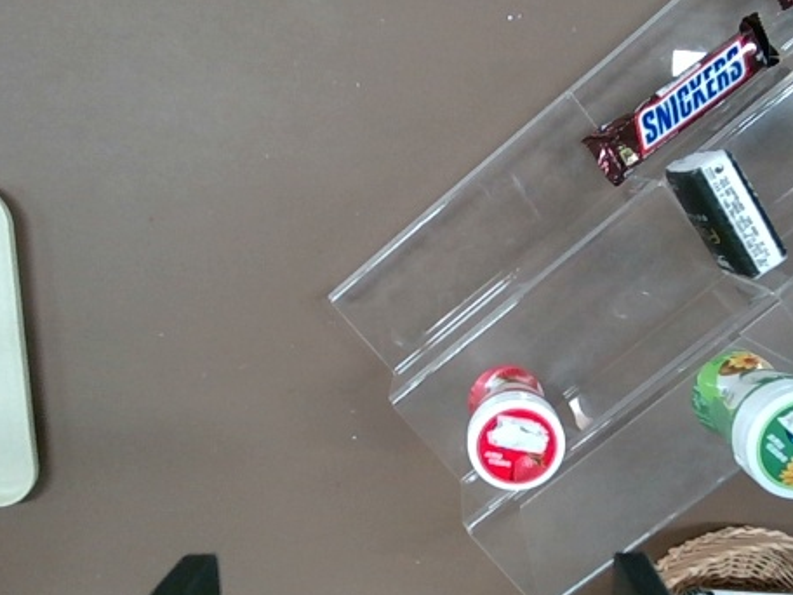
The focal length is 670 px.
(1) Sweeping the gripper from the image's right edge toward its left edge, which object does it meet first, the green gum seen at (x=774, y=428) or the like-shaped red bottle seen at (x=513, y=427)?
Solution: The green gum
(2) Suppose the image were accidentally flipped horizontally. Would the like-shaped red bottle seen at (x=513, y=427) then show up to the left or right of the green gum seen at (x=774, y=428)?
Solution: Right
